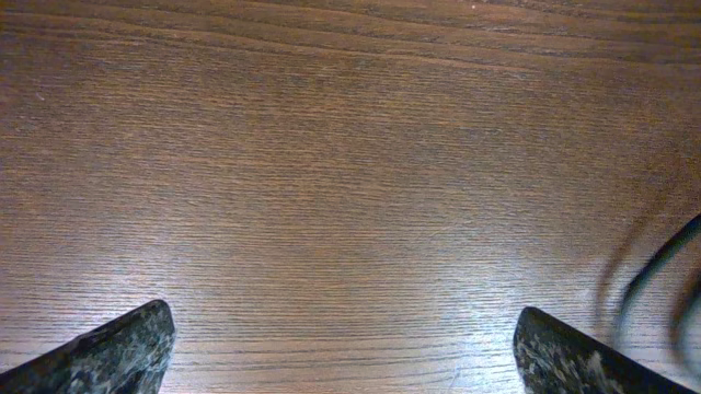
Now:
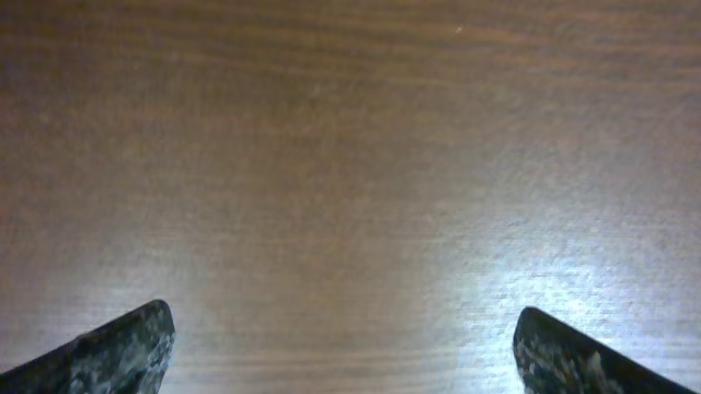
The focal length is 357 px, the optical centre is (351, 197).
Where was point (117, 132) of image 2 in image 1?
[117, 113]
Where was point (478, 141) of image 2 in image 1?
[489, 124]
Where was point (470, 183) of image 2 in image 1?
[480, 168]
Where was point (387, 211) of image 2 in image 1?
[395, 196]
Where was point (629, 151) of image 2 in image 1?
[644, 136]
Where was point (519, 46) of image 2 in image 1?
[535, 25]
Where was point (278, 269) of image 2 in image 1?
[283, 256]
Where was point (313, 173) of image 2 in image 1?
[320, 156]
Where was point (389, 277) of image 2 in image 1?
[396, 264]
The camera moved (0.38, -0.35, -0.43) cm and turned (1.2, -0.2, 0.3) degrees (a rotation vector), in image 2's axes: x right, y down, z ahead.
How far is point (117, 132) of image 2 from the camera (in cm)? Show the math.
In image 1: (117, 113)
Lens distortion: small
With the camera's turn undone = (117, 113) rotated by (-1.2, 0.2, -0.3) degrees = (119, 122)
Disparity in y = 122 - 132 = -10 px
Pixels from centre = 122 - 197 = -75 px
Depth = (focal length * move down - pixels from centre * move ahead) / disparity = (357 * (-0.35) - (-75) * (-0.43)) / (-10) = (-124.95 - 32.25) / (-10) = -157.2 / (-10) = 15.7 cm
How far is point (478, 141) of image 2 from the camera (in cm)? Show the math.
In image 1: (489, 124)
Lens distortion: small
With the camera's turn undone = (489, 124) rotated by (-1.2, 0.2, -0.3) degrees = (490, 131)
Disparity in x = 490 - 478 = 12 px
Pixels from centre = 490 - 351 = 139 px
Depth = (focal length * move right - pixels from centre * move ahead) / disparity = (357 * 0.38 - 139 * (-0.43)) / 12 = (135.66 - (-59.77)) / 12 = 195.43 / 12 = 16.3 cm
